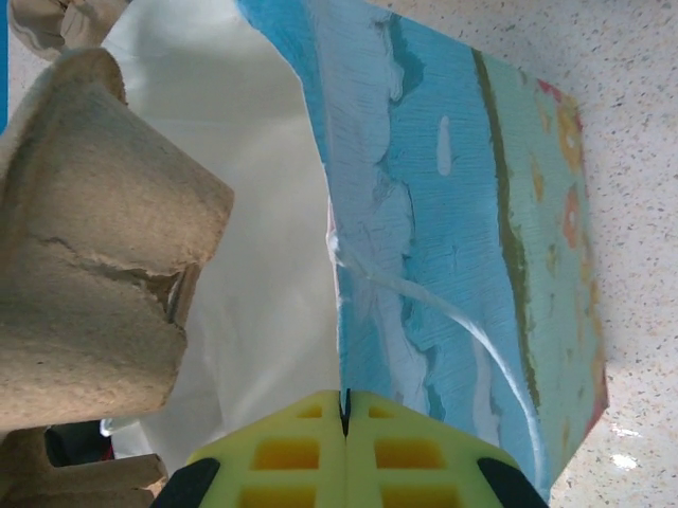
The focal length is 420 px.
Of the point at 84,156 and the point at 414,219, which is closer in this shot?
the point at 84,156

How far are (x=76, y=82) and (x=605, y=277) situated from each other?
0.346 meters

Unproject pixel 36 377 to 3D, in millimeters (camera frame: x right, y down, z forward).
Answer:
(-59, 23, 79)

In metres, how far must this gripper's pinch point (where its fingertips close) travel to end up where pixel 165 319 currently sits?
0.048

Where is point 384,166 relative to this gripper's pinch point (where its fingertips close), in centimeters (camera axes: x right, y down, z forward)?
(1.3, -6.4, 4.0)

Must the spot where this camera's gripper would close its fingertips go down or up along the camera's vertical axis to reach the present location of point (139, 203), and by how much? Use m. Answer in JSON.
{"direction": "up", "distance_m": 0.047}

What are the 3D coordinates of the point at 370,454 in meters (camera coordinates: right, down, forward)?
(0.005, 0.031, 0.064)

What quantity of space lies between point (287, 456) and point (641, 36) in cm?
37.2

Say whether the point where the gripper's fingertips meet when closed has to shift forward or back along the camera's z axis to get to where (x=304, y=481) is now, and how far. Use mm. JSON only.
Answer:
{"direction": "back", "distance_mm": 35}

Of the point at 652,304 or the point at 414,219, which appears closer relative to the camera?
the point at 414,219

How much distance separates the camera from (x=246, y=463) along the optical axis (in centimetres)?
6.3

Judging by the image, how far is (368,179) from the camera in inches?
4.92

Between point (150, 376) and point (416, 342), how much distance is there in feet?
0.253

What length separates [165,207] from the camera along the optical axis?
96mm

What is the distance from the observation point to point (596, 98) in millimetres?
308

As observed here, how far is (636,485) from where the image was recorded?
310 mm

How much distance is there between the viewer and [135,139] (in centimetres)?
9.0

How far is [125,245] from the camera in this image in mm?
93

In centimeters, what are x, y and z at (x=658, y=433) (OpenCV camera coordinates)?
(23.4, 12.9, 30.3)

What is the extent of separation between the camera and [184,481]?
58 mm

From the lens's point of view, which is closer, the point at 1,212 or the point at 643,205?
the point at 1,212

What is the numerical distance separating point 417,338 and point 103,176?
0.318 feet

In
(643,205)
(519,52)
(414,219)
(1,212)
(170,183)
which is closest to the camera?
(1,212)

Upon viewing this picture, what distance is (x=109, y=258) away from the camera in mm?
91

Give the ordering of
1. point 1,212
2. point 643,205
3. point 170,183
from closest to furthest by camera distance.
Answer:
1. point 1,212
2. point 170,183
3. point 643,205

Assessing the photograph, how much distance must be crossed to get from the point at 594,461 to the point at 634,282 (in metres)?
0.144

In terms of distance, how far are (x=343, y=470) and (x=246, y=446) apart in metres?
0.017
